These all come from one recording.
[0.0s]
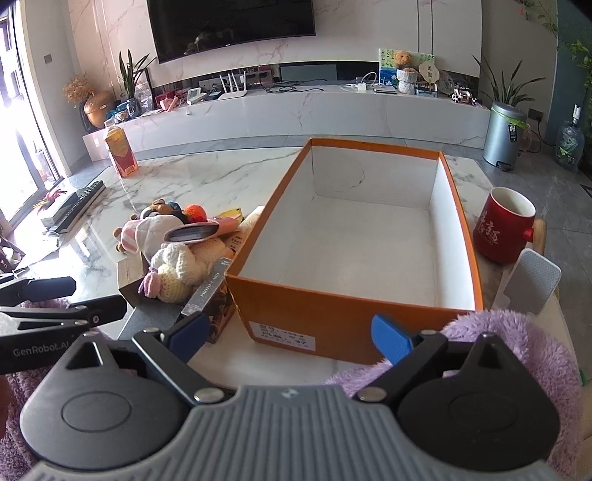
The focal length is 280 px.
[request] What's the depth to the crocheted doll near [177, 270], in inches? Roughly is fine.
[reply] 12
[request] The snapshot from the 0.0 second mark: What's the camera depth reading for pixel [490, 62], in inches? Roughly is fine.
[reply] 50
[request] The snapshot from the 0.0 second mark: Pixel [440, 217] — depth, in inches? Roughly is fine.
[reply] 14
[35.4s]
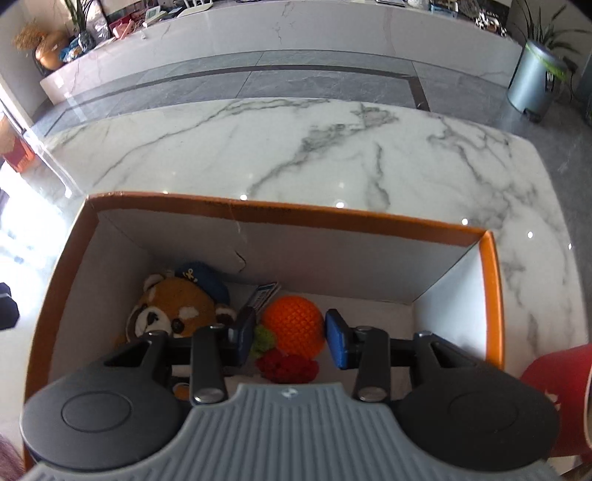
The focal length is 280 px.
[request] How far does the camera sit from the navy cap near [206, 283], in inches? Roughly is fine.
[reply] 7
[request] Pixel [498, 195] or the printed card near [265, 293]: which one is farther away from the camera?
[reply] pixel [498, 195]
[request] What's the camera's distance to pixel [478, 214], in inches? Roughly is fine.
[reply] 9
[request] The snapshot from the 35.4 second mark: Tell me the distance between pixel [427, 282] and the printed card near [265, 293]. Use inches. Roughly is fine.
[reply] 4
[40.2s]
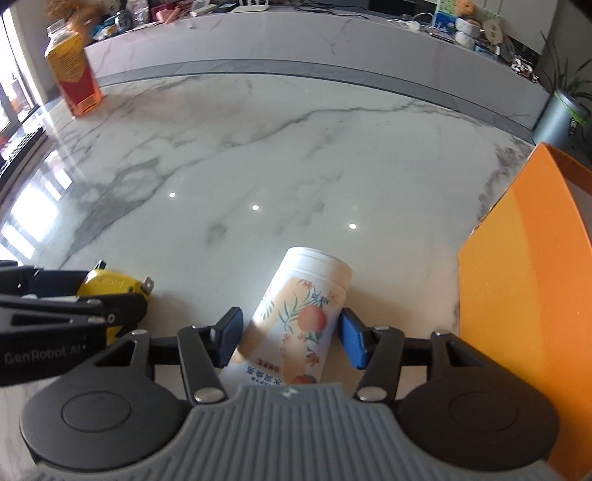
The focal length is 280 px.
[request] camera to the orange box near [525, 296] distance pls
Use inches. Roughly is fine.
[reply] 4
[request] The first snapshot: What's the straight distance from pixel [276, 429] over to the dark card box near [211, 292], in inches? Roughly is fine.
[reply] 10
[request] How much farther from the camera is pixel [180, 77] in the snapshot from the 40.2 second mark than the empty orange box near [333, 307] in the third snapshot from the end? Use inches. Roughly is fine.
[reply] 6
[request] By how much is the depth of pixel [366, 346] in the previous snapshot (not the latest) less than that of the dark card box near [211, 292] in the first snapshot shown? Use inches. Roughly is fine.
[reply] 8
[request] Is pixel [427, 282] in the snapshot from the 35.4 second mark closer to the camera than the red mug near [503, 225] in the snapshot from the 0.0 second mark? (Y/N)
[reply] Y.
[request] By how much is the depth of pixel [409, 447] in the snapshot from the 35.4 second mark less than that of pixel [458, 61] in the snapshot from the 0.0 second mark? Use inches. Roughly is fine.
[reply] 52
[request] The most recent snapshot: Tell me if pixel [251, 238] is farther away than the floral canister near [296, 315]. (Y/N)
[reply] Y.
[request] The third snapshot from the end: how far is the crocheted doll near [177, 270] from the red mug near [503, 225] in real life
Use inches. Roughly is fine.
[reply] 17
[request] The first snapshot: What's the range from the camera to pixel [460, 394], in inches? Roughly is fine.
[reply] 2
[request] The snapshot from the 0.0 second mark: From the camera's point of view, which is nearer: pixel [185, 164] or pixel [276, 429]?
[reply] pixel [276, 429]
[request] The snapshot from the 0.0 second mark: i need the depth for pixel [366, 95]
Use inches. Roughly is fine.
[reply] 60
